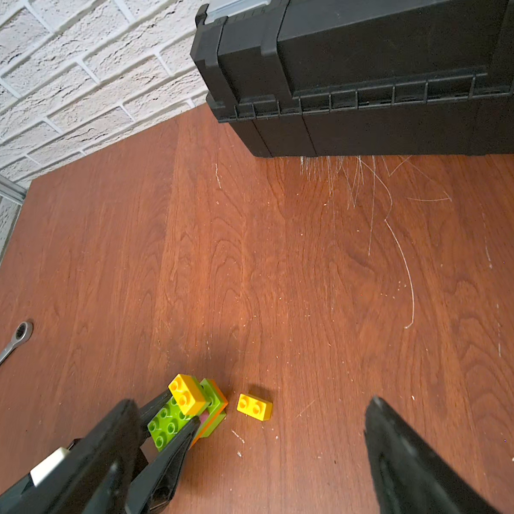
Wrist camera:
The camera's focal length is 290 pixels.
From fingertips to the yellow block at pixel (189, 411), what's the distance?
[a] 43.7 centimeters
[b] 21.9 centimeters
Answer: [b] 21.9 centimeters
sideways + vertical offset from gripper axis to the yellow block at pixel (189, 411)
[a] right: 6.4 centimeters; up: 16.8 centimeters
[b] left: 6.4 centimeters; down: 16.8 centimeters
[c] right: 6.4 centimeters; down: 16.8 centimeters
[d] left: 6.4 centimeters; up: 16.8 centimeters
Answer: [b] left: 6.4 centimeters; down: 16.8 centimeters
